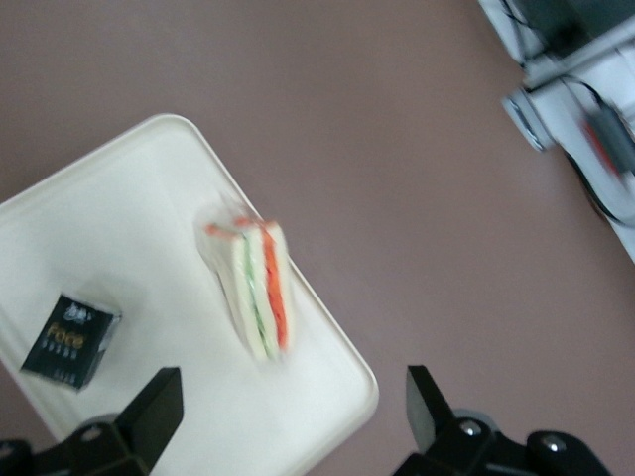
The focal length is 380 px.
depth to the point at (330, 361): 395 mm
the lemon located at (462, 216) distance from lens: lemon not found
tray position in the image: (129, 228)
